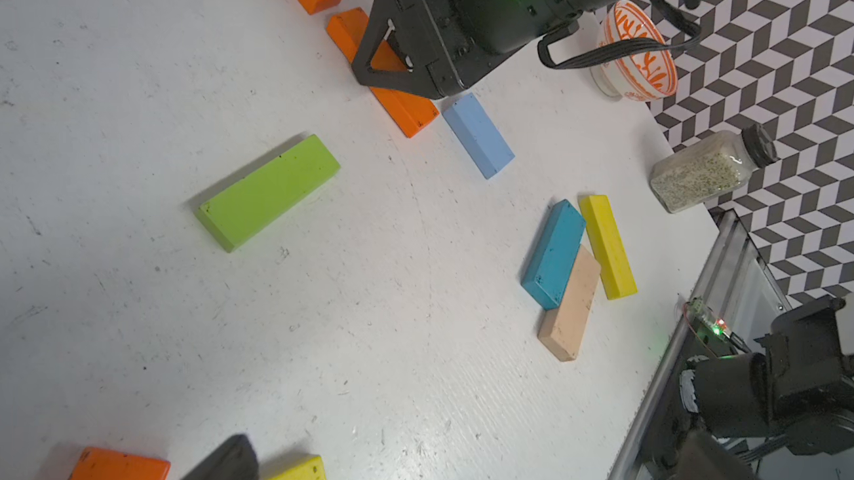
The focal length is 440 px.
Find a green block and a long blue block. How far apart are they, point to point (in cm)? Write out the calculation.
Green block: pixel (256, 200), depth ≈ 22.7 cm
Long blue block: pixel (544, 281), depth ≈ 32.9 cm
Offset in the image plane ≈ 18.0 cm
Depth offset = 32.9 - 22.7 = 10.2 cm
Distance = sqrt(offset in the image plane^2 + depth offset^2) = sqrt(18.0^2 + 10.2^2) = 20.7 cm
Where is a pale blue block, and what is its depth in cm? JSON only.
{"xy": [466, 118], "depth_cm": 34.1}
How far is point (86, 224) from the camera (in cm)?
18.9
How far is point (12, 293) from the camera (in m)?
0.168
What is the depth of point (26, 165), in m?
0.184
